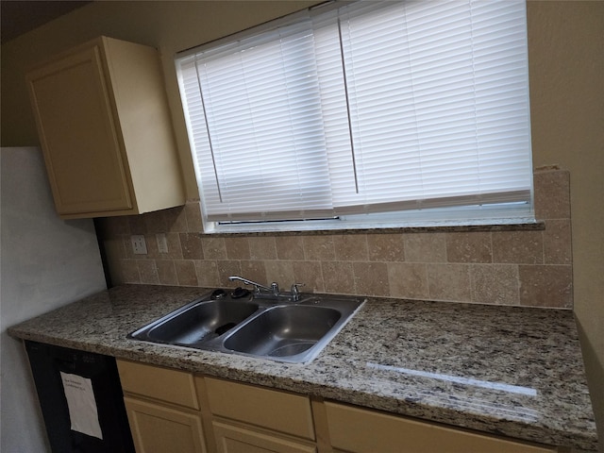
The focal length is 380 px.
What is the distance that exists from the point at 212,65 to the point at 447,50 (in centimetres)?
105

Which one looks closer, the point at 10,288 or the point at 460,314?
the point at 460,314

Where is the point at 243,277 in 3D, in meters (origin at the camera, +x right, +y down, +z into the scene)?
(-0.30, 0.26, 1.92)

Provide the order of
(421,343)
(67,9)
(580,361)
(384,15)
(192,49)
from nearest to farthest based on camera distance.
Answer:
(580,361) → (421,343) → (384,15) → (192,49) → (67,9)

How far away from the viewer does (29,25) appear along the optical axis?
2311 mm

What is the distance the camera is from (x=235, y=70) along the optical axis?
5.78 feet

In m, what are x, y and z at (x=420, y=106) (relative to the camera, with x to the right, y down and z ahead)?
(0.44, -0.44, 1.41)

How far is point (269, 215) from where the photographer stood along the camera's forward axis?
1.83 metres

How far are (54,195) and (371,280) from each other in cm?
168

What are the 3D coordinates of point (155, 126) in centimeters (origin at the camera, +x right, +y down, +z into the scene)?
(-71, -48, 187)

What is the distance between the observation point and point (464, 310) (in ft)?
4.52

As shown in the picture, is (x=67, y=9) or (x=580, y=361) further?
(x=67, y=9)

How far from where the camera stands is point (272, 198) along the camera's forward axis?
1.81 meters

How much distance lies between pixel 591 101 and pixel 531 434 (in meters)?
0.97

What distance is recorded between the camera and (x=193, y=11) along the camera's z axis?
1790mm

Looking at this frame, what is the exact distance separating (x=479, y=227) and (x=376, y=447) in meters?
0.80

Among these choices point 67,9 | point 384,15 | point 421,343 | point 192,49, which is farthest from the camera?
point 67,9

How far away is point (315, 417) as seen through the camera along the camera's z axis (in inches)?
43.7

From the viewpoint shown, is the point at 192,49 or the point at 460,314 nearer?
the point at 460,314

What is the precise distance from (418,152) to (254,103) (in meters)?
0.78

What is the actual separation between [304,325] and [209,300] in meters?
0.50

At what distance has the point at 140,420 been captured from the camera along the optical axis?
1.54 meters

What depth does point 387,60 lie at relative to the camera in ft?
4.71
